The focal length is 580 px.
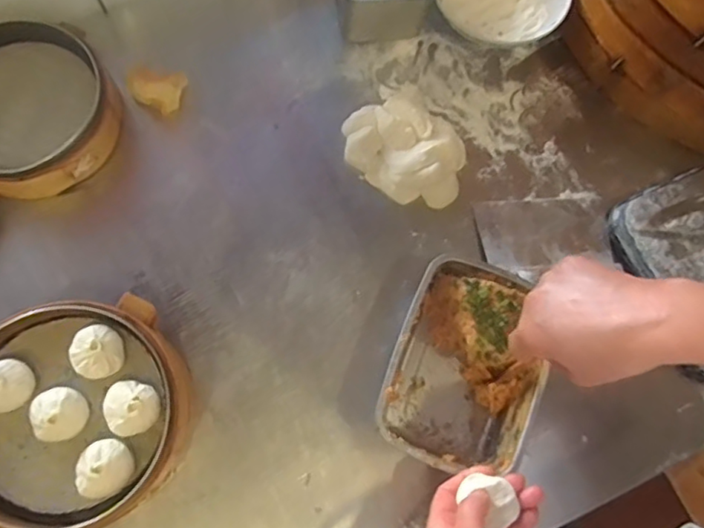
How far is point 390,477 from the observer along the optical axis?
0.562 metres

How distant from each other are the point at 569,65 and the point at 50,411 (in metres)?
0.663

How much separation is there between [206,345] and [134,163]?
0.220 metres

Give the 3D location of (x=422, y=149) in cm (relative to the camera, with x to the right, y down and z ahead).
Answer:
(7.4, -12.1, 61.3)

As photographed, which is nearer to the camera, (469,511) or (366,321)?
(469,511)

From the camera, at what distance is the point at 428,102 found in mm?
665

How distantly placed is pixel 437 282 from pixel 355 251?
9.7cm

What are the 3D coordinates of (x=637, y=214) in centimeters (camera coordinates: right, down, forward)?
(29.7, -5.2, 61.0)

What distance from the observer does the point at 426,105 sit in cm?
66.3

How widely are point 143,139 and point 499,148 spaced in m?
0.399

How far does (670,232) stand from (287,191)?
40.3cm

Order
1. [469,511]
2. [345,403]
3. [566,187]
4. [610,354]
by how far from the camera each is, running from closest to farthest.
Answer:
1. [610,354]
2. [469,511]
3. [345,403]
4. [566,187]

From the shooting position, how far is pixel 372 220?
2.044 feet

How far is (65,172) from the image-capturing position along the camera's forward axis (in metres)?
0.590

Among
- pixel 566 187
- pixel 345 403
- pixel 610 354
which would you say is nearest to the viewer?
pixel 610 354

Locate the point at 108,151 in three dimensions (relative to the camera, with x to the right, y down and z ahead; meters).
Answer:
(-0.260, -0.120, 0.609)

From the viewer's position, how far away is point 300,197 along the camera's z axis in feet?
2.051

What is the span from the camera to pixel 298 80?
0.657 meters

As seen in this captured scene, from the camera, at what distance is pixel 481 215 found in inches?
24.69

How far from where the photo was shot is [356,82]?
26.28 inches

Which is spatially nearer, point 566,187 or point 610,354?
point 610,354

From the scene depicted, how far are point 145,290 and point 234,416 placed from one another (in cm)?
15.8

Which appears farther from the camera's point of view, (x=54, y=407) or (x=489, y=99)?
(x=489, y=99)
